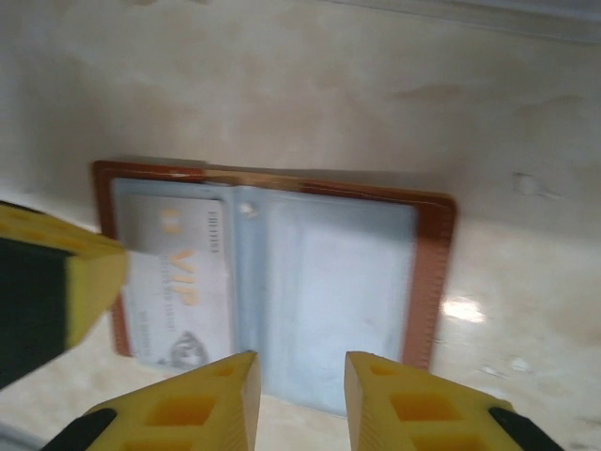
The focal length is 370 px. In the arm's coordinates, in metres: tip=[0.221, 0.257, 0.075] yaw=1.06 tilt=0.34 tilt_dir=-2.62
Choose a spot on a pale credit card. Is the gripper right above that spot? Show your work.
Pale credit card: at (178, 290)
Where the gripper would land: (345, 278)
Gap right in the image ≈ -0.074 m
Gap up in the image ≈ -0.013 m
Image right, in the arm's axes = (cos(yaw), sin(yaw)) = (cos(1.06), sin(1.06)) = (0.489, 0.872)
Image up, in the arm's axes = (-sin(yaw), cos(yaw)) = (-0.872, 0.489)
Move = gap right * image right + gap up * image up = -0.074 * (0.489, 0.872) + (-0.013) * (-0.872, 0.489) = (-0.025, -0.071) m
Goal = tip + move = (0.221, 0.257) + (-0.025, -0.071) = (0.196, 0.186) m
Distance to move = sqrt((-0.025)^2 + (-0.071)^2) = 0.075 m
Lined up (within 0.02 m)? 0.075 >= 0.02, so no
